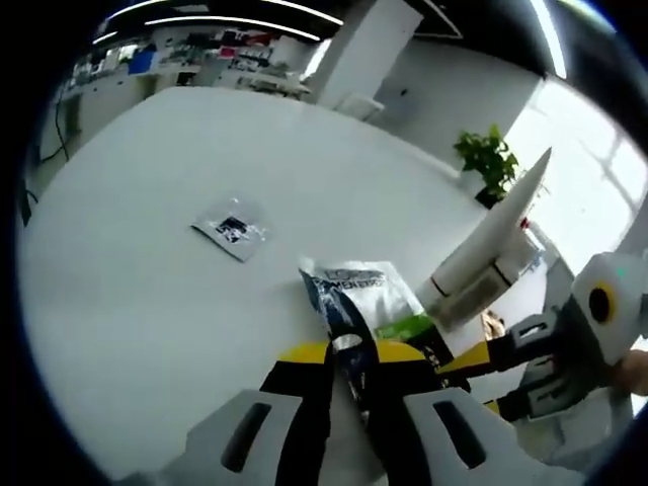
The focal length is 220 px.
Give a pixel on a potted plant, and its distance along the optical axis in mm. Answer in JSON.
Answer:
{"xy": [491, 163], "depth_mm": 736}

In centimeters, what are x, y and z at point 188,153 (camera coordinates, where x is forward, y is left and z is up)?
(20.9, 20.9, 12.9)

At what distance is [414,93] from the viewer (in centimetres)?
228.4

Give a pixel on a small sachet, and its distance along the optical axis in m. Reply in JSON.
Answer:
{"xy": [234, 226], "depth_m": 0.167}

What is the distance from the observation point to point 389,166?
511mm

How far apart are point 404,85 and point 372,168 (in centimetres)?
302.9

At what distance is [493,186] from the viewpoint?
31.62 inches

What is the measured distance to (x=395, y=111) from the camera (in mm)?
2580

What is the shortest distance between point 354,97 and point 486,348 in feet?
3.908

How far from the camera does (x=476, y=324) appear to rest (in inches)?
8.53

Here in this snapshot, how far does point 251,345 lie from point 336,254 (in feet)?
0.369

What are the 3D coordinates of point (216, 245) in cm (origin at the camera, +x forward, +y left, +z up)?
(14.6, 10.1, 0.3)

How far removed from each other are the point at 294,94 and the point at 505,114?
2.829m

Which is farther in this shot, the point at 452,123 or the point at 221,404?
the point at 452,123

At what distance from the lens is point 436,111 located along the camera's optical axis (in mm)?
2145

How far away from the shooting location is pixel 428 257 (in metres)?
0.270

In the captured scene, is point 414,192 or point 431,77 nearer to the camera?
point 414,192

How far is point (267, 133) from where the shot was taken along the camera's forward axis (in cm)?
35.4

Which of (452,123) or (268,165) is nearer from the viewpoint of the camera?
(268,165)
